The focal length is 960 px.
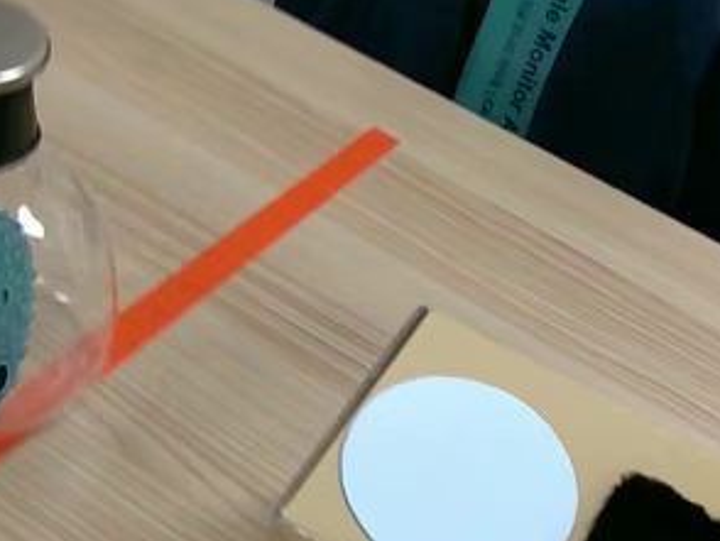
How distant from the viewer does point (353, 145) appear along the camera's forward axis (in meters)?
0.555

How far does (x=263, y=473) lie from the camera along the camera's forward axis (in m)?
0.392

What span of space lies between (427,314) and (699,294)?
251 millimetres

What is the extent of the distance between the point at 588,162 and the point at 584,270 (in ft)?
0.435

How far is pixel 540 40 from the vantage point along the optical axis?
2.070ft

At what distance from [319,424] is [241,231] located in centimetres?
12.1

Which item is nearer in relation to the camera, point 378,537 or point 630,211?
point 378,537

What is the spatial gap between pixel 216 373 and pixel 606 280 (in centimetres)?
21.5

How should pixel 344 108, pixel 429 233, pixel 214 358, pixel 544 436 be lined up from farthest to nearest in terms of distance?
1. pixel 344 108
2. pixel 429 233
3. pixel 214 358
4. pixel 544 436

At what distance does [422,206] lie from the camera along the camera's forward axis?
0.527m

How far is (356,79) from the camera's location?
23.79 inches

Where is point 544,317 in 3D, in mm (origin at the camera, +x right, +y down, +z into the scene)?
(94, 24, 482)

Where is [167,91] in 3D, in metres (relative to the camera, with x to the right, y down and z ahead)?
(-0.107, -0.102, 0.561)

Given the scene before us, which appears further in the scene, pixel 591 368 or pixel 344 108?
pixel 344 108

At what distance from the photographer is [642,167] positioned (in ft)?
2.016

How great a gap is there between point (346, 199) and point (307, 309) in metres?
0.085

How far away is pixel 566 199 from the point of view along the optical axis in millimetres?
554

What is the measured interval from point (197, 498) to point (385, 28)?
1.230 ft

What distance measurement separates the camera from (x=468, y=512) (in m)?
0.269

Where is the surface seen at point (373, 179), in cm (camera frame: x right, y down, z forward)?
(0.8, -5.0, 53.5)

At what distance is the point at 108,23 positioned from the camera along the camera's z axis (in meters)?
0.600

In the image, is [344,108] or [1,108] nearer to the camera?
[1,108]

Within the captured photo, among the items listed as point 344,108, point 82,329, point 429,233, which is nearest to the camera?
point 82,329
